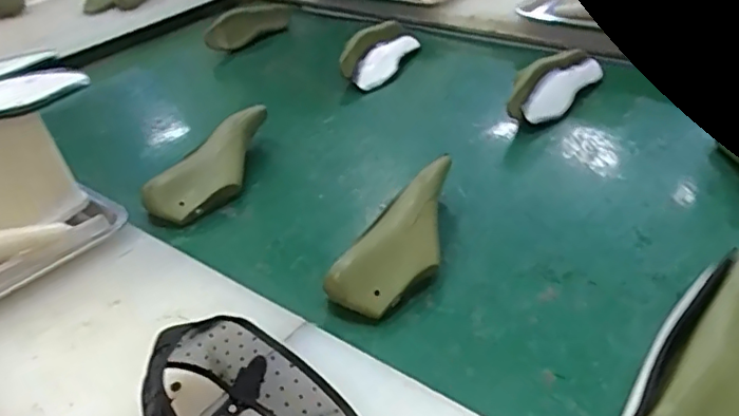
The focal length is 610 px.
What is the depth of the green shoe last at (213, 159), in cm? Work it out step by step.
Endpoints: (146, 210), (267, 112)
True size: about 22.8 cm
Apparent size = sqrt((267 - 146)^2 + (210 - 112)^2) = 156 px
Depth = focal length * true size / apparent size = 610 * 22.8 / 156 = 89.2 cm
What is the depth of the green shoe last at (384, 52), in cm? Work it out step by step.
Endpoints: (400, 23), (348, 79)
True size: about 15.0 cm
Apparent size = sqrt((400 - 348)^2 + (79 - 23)^2) = 76 px
Depth = focal length * true size / apparent size = 610 * 15.0 / 76 = 120.4 cm
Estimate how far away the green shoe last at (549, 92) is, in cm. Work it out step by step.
Endpoints: (514, 119), (585, 51)
True size: about 16.3 cm
Apparent size = sqrt((585 - 514)^2 + (119 - 51)^2) = 98 px
Depth = focal length * true size / apparent size = 610 * 16.3 / 98 = 101.5 cm
